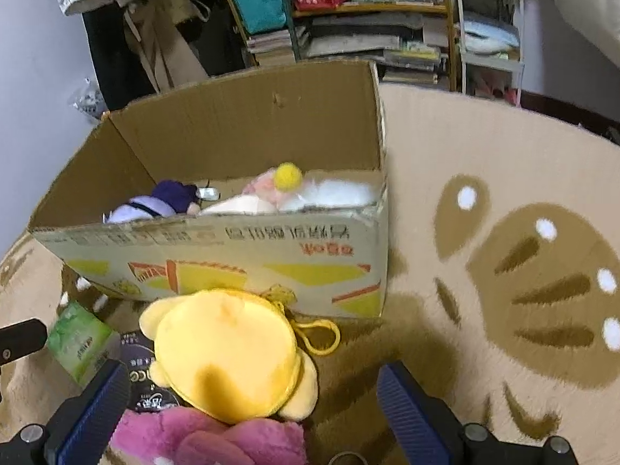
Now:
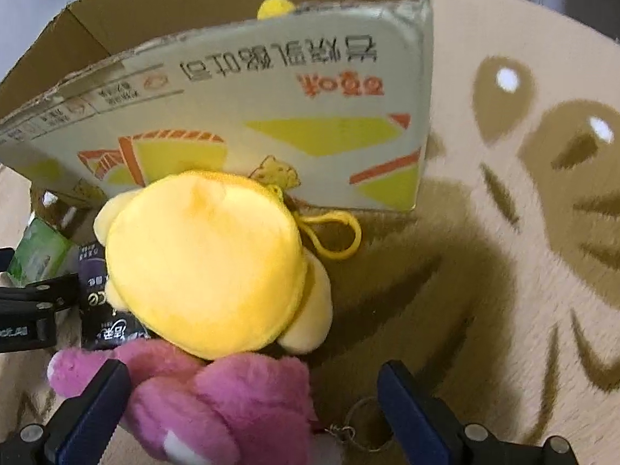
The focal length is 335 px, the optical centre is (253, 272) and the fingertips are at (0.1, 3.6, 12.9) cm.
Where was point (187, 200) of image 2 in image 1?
[217, 311]
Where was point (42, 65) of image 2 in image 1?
[88, 171]
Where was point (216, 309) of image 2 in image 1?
[236, 387]
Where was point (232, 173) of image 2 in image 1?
[248, 292]
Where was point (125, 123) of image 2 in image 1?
[175, 253]
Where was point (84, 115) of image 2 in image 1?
[144, 242]
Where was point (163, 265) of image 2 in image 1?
[201, 356]
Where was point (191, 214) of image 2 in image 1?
[220, 321]
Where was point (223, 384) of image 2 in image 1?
[247, 434]
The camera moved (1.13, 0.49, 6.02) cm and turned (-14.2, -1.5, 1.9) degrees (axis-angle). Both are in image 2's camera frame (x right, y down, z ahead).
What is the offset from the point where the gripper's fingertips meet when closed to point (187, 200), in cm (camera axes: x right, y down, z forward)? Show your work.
Same point in image 1: (217, 311)
Lens distortion: small
With the camera's turn undone = (217, 311) rotated by (14.2, 1.5, -1.9) degrees = (226, 229)
Shift in x = 226 − 187 = 39 px
Pixels from centre = 226 − 253 = -27 px
Depth = (focal length × move right − pixels from centre × move ahead) ÷ shift = (335 × 1.13 − (-27) × 6.02) ÷ 39 = (378.55 − (-162.54)) ÷ 39 = 541.09 ÷ 39 = 13.9 cm
Right of the camera = (x − centre x) × depth ÷ focal length = (187 − 253) × 13.9 ÷ 335 = -2.7 cm
Down from the camera = (y − centre y) × depth ÷ focal length = (200 − 272) × 13.9 ÷ 335 = -3.0 cm
Offset = (right, down, depth) − fingertips = (-2.7, -3.0, 13.9) − (0.1, 3.6, 12.9) = (-2.8, -6.6, 1.0) cm
Would closing now pinch that exact spot? no
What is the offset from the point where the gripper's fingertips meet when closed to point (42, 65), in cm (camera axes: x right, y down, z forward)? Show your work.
Same point in image 1: (88, 171)
Lens distortion: too large to triangulate
Depth ≈ 17.7 cm
Right of the camera ≈ -15.8 cm
Down from the camera ≈ -15.5 cm
Offset = (right, down, depth) − fingertips = (-15.8, -15.5, 17.7) − (0.1, 3.6, 12.9) = (-15.9, -19.1, 4.8) cm
Would closing now pinch that exact spot? no
